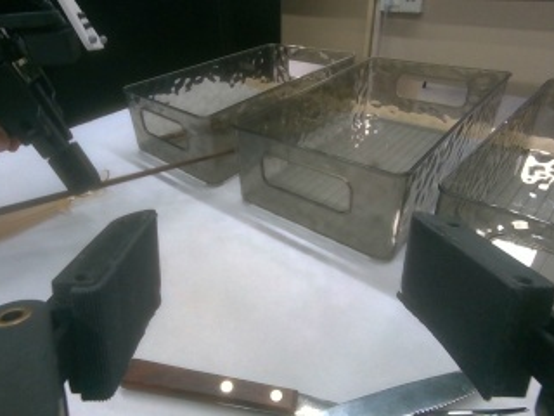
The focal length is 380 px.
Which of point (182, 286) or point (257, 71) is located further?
point (257, 71)

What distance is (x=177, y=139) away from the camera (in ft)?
1.284

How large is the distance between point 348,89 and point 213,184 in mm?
211

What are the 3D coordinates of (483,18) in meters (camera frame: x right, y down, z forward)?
(0.615, -0.567, 1.172)

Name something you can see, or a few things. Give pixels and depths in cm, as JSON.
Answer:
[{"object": "wood-handled knife", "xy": [227, 390], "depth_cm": 19.8}]

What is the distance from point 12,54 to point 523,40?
1317 millimetres

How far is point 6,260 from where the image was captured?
299 millimetres

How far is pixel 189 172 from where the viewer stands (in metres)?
0.401

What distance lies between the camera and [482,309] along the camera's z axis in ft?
0.261

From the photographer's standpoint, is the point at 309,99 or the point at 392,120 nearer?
the point at 309,99

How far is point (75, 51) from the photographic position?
0.842ft

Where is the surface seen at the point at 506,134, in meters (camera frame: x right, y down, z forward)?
(0.184, -0.059, 0.317)

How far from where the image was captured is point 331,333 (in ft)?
0.780

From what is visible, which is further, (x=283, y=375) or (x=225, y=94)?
(x=225, y=94)

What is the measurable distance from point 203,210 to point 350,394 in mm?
206

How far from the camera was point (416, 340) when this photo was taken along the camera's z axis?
0.765 feet

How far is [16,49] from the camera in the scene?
239 millimetres

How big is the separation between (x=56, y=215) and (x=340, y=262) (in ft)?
0.896
